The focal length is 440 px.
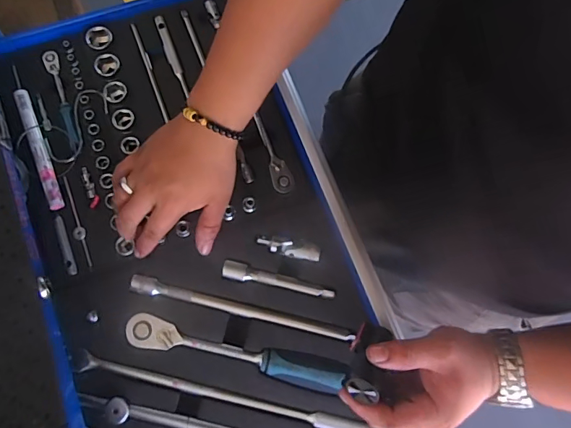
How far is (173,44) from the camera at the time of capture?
515 mm

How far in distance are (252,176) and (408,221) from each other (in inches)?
7.15

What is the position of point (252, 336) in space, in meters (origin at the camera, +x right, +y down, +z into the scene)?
(-0.035, 0.125, 0.465)

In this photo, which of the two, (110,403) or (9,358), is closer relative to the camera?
(9,358)

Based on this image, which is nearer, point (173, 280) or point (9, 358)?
point (9, 358)

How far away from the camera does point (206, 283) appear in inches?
18.51

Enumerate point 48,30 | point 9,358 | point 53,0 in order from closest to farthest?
point 9,358 < point 48,30 < point 53,0

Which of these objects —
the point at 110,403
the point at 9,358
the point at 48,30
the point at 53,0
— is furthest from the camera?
the point at 53,0

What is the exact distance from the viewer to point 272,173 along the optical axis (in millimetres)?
496

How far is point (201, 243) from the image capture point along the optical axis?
446mm

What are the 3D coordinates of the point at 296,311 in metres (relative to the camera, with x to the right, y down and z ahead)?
(0.011, 0.101, 0.475)

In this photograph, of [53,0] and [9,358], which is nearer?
[9,358]

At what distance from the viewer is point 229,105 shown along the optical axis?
393 millimetres

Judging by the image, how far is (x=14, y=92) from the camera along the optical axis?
18.37 inches

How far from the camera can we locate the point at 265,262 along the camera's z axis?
48.1cm

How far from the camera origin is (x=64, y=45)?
0.491 metres

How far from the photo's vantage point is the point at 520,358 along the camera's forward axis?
38.6cm

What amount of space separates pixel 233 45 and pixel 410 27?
0.710 ft

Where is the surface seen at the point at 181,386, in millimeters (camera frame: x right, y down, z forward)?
(-105, 170, 449)

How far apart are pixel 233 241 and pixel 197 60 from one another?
0.734 ft

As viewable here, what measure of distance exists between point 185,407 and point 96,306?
13.5cm

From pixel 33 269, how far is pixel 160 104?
21.7 cm

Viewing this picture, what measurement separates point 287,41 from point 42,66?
30.4cm
